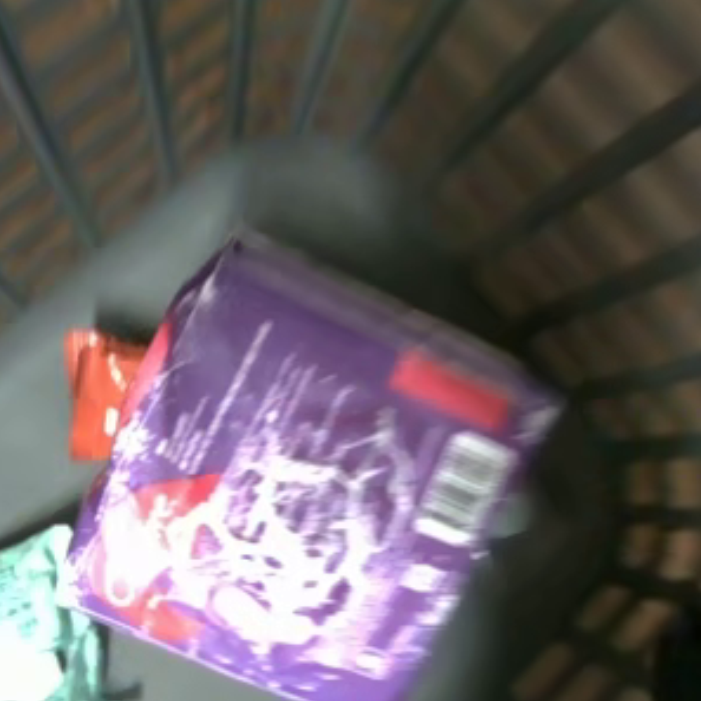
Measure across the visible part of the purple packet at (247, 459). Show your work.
True size ≈ 11.4 cm
Opposite edges: (127, 404), (472, 563)
Apparent size = √((472 − 127)² + (563 − 404)²) = 380 px
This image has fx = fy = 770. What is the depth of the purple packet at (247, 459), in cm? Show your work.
Depth = focal length × true size / apparent size = 770 × 11.4 / 380 = 23.1 cm
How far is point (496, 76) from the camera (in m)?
0.226
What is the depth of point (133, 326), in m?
0.294
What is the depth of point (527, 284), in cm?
28.5
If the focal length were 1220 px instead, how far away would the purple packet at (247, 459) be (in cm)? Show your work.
Depth = focal length × true size / apparent size = 1220 × 11.4 / 380 = 36.6 cm
